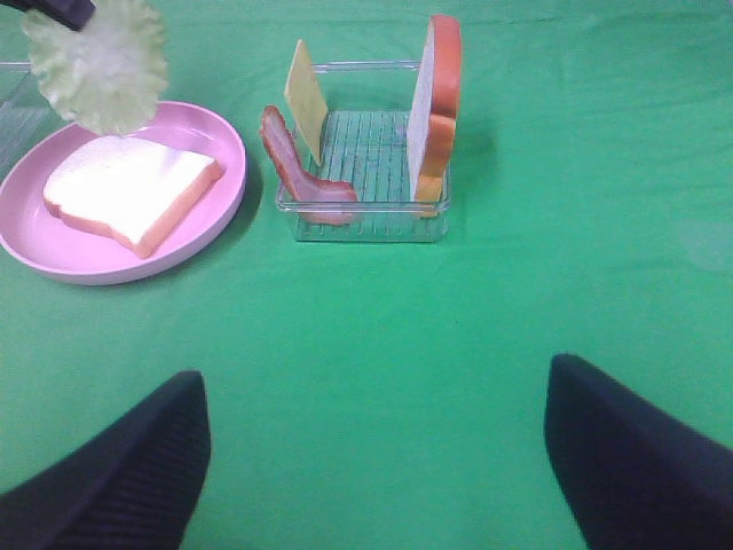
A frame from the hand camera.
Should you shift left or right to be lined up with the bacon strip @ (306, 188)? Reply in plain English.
Measured against the claw, the bacon strip @ (306, 188) lies left.

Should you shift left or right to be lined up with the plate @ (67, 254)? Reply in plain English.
Measured against the claw, the plate @ (67, 254) lies left.

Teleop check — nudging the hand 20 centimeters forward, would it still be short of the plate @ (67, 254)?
Yes

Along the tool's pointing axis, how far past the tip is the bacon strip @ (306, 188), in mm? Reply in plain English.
Counting only the direction the gripper points, the bacon strip @ (306, 188) is ahead of the jaw tips by 360 millimeters.

